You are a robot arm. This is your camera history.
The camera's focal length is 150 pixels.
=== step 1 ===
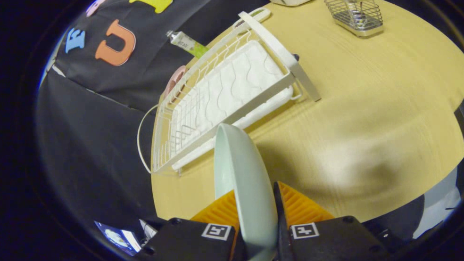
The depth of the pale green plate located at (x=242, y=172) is 9.7 cm.
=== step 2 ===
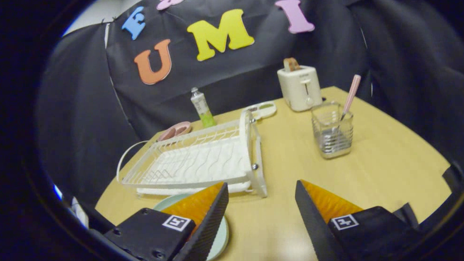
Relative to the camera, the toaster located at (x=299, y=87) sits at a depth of 46.6 cm.
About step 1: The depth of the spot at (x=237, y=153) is 10.9 cm.
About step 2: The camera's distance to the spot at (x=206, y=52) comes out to 76.1 cm.
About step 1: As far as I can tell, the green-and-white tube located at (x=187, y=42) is 44.5 cm from the camera.
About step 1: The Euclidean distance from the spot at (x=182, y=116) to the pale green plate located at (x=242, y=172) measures 41.8 cm.
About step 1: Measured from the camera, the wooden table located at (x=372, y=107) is 11.5 cm away.
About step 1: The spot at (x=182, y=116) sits 47.2 cm from the camera.
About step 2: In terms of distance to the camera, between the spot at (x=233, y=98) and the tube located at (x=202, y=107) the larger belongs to the spot at (x=233, y=98).
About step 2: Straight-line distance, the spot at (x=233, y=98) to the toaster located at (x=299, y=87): 46.1 cm.
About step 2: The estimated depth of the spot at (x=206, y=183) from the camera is 23.6 cm.
